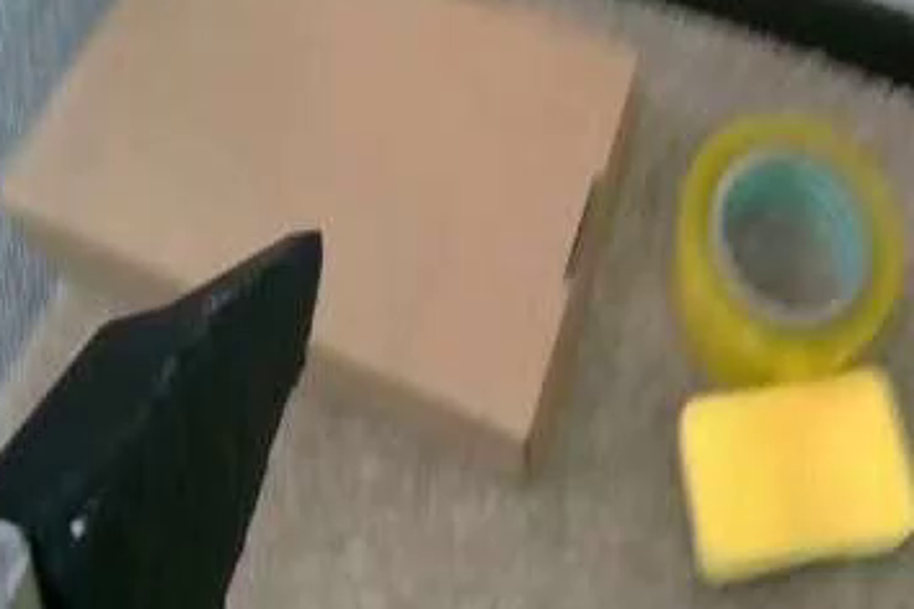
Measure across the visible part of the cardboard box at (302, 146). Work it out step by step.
True size ≈ 29.0 cm
Opposite edges: (81, 56), (590, 264)
Size in the image = √((590 - 81)² + (264 - 56)²) = 550 px
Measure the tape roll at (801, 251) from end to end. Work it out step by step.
True size ≈ 12.1 cm
Opposite edges: (677, 251), (902, 251)
Size in the image = 902 - 677 = 225 px
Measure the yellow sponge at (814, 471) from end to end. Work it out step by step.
True size ≈ 11.5 cm
Opposite edges: (688, 493), (910, 456)
Size in the image = √((910 - 688)² + (493 - 456)²) = 225 px
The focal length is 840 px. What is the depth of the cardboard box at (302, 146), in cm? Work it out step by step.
Depth = focal length × true size / size in the image = 840 × 29.0 / 550 = 44.3 cm
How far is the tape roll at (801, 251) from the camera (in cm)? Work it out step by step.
Depth = focal length × true size / size in the image = 840 × 12.1 / 225 = 45.2 cm
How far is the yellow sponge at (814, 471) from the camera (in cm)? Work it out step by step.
Depth = focal length × true size / size in the image = 840 × 11.5 / 225 = 42.9 cm
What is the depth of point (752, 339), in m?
0.436
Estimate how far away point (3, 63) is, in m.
0.522
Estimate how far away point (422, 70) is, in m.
0.457
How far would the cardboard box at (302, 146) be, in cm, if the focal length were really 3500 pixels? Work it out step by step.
Depth = focal length × true size / size in the image = 3500 × 29.0 / 550 = 184.5 cm
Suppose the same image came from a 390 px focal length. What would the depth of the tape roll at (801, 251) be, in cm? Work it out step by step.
Depth = focal length × true size / size in the image = 390 × 12.1 / 225 = 21.0 cm
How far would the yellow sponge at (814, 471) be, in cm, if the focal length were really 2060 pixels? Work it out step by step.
Depth = focal length × true size / size in the image = 2060 × 11.5 / 225 = 105.3 cm
